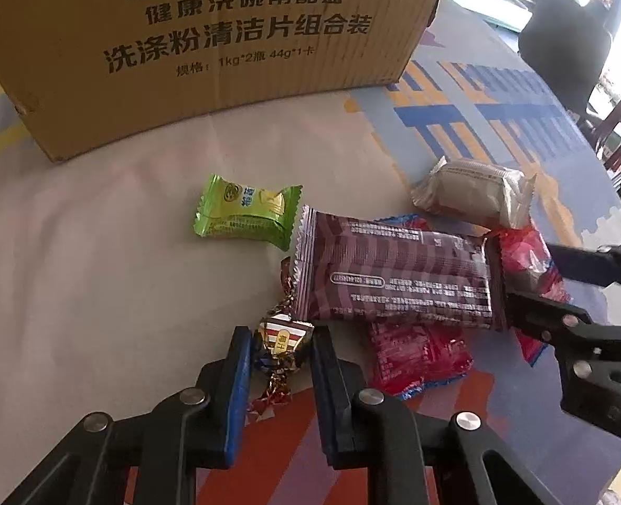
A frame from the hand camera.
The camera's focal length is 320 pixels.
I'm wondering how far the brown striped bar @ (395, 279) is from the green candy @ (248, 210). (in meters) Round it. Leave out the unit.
0.06
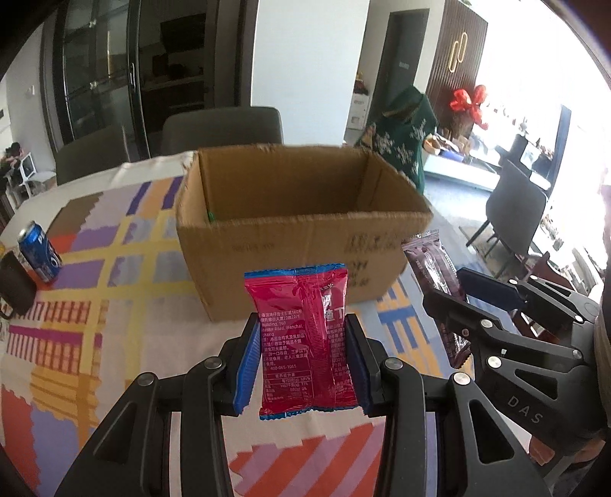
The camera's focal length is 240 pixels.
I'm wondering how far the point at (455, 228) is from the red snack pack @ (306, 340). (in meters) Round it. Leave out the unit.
2.13
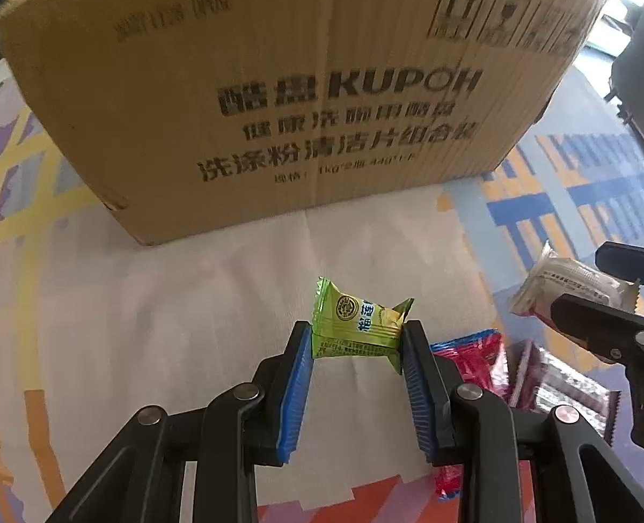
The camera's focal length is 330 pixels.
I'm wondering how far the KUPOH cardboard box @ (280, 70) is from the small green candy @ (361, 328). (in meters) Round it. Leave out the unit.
0.09
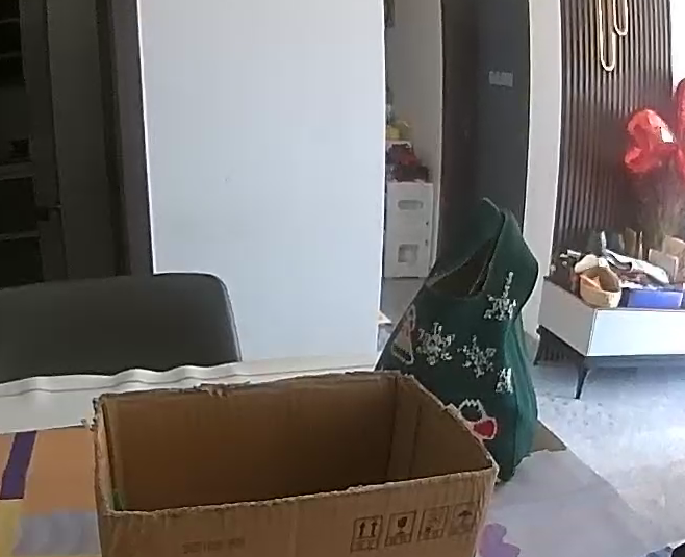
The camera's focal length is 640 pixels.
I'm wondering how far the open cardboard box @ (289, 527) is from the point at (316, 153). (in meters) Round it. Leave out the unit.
1.34
